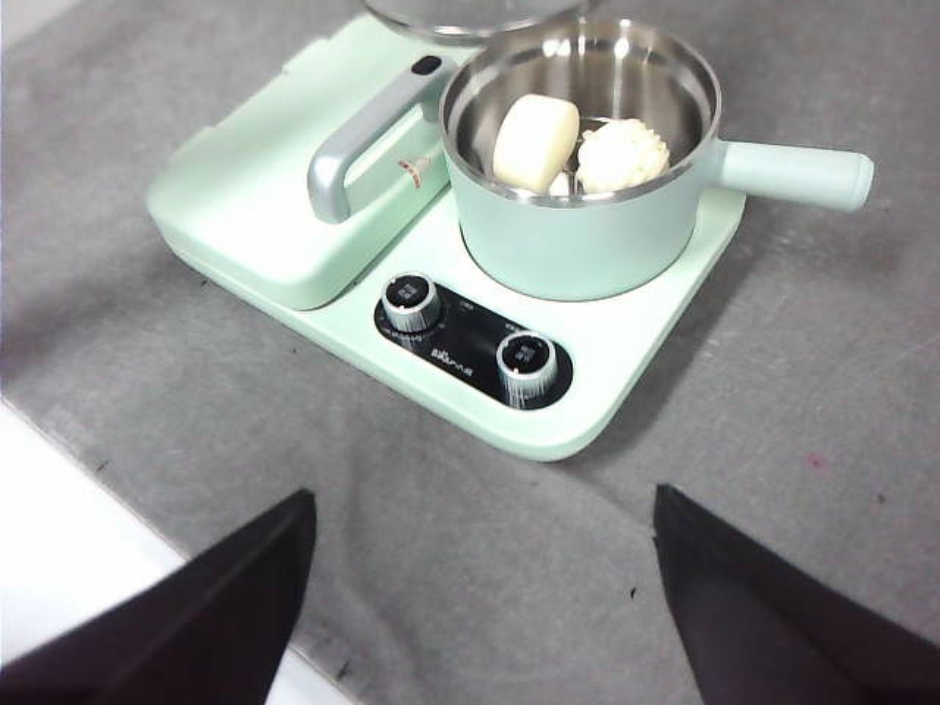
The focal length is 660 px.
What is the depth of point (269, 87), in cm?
50.4
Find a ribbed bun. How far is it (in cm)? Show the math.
Position in the image: (624, 154)
Edges: (577, 156), (669, 156)
Span in the image = 669 - 577 = 92 px
Physical span ≈ 5.1 cm
Depth = focal length * physical span / span in the image = 660 * 5.1 / 92 = 36.6 cm
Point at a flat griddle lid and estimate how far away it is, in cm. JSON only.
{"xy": [266, 193], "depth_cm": 43.6}
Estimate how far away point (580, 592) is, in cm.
35.8
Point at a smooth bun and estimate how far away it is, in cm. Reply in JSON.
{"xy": [532, 143], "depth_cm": 38.8}
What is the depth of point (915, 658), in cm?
7.0
